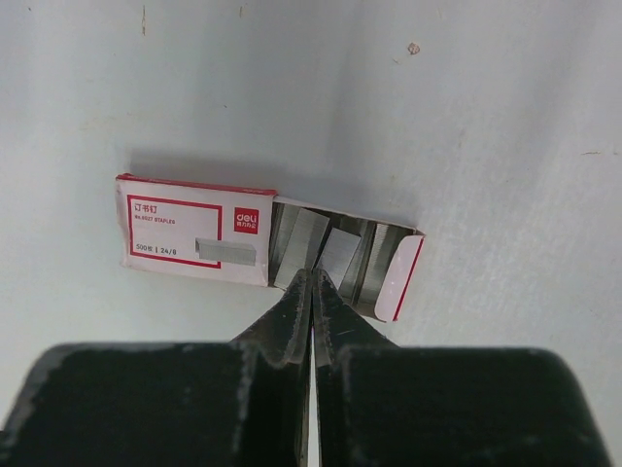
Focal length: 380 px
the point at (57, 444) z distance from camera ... 1.1 inches
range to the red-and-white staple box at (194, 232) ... 6.2 inches
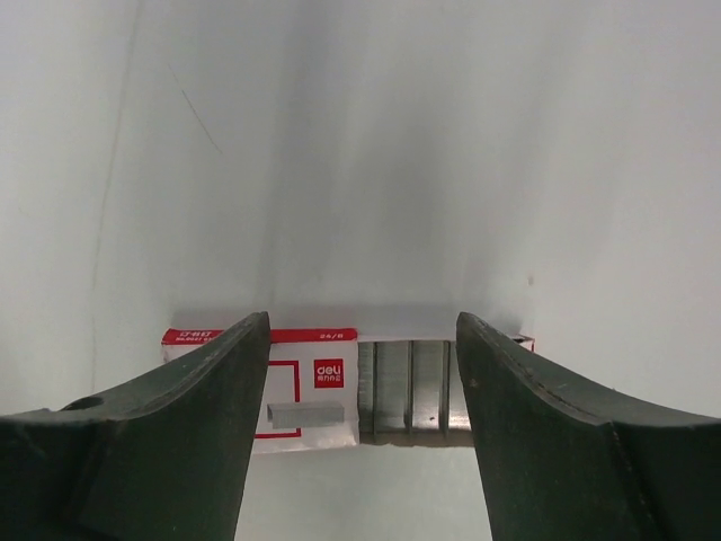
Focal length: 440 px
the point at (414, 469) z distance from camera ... 6.4 inches
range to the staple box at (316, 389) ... 6.2 inches
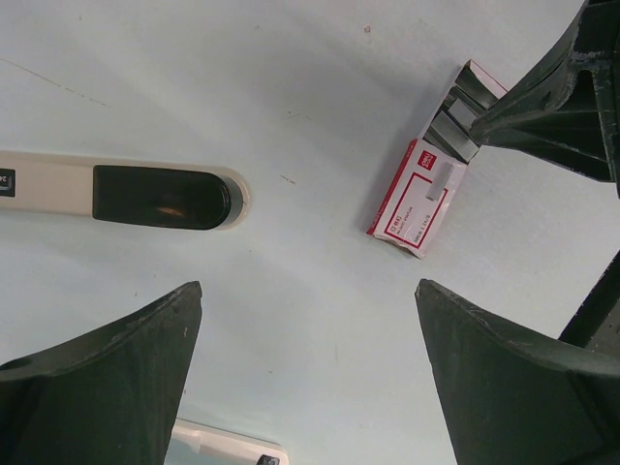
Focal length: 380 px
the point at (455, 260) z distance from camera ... 10.3 inches
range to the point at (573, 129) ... 7.1 inches
